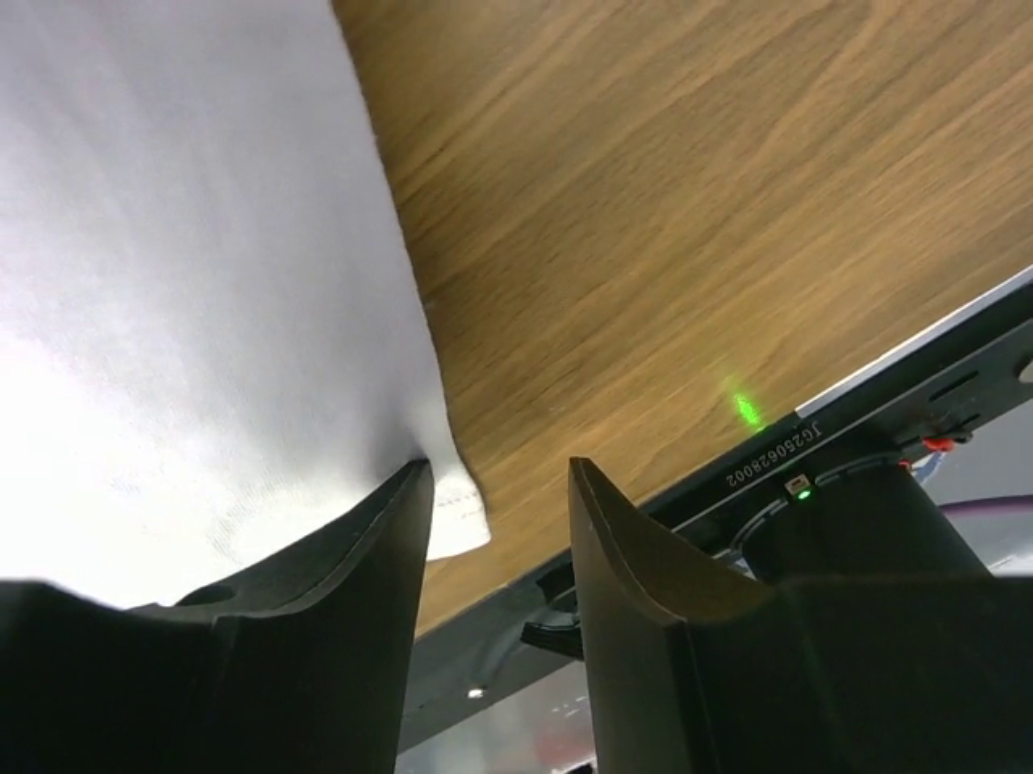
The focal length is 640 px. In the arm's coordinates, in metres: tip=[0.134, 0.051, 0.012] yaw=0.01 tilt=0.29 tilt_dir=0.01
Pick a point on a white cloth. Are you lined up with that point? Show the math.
White cloth: at (220, 374)
Spot straight below the gripper: (486, 449)
Error right in the picture ≈ -0.047 m
Error up in the picture ≈ 0.045 m
Picture right, in the arm's axes = (cos(yaw), sin(yaw)) = (cos(0.01), sin(0.01)) = (1.000, 0.010)
Picture up, in the arm's axes = (-sin(yaw), cos(yaw)) = (-0.010, 1.000)
Move = error right × picture right + error up × picture up = -0.047 × (1.000, 0.010) + 0.045 × (-0.010, 1.000) = (-0.047, 0.045) m
Target = tip + move = (0.134, 0.051) + (-0.047, 0.045) = (0.087, 0.096) m
Distance to move = √((-0.047)² + 0.045²) = 0.065 m
Lined up (within 0.02 m)? 0.065 ≥ 0.02, so no
